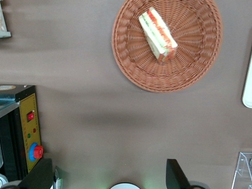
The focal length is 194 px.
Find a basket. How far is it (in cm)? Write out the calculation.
Pixel: (129, 62)
Opposite edges: (112, 35), (222, 35)
Size in pixels = 222 - 112 = 110 px
True size ≈ 29.2 cm
Depth = focal length * true size / size in pixels = 194 * 29.2 / 110 = 51.5 cm
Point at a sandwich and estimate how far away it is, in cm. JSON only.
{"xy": [158, 35], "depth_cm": 46.7}
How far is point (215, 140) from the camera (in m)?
0.662
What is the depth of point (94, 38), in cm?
57.3
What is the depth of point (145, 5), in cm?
53.3
